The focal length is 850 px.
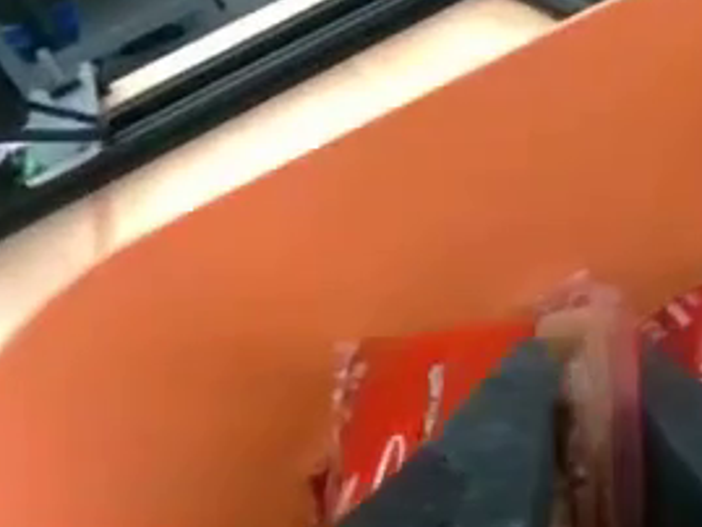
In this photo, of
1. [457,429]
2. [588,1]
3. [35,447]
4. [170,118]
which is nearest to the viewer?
[457,429]

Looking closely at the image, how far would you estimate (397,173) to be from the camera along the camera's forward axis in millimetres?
244

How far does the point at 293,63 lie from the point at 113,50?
2362 millimetres

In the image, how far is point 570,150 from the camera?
0.246m

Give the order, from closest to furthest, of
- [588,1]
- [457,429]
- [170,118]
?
1. [457,429]
2. [588,1]
3. [170,118]

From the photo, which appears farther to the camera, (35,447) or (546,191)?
(546,191)

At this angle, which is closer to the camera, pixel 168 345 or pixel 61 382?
pixel 61 382

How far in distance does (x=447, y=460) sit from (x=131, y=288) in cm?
16.9

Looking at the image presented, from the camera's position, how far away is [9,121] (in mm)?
560

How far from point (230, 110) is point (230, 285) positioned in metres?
0.336

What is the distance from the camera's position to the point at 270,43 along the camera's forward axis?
1.949 feet

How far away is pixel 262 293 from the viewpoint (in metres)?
0.247

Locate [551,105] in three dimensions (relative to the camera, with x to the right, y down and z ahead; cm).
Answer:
(5.9, -4.6, 24.0)

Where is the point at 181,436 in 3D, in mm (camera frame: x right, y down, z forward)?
(-43, 45, 232)

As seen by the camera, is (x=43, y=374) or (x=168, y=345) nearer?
(x=43, y=374)

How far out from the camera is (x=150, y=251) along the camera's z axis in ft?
0.758

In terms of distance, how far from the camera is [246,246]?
242mm

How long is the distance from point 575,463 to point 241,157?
44.5 centimetres

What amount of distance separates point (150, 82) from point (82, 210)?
4.98 inches

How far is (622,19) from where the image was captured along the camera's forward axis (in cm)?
23.3

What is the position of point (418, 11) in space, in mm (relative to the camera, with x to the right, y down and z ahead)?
(47, -169, 561)

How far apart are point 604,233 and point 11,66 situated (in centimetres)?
248.8

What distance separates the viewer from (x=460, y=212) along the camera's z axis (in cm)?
25.1
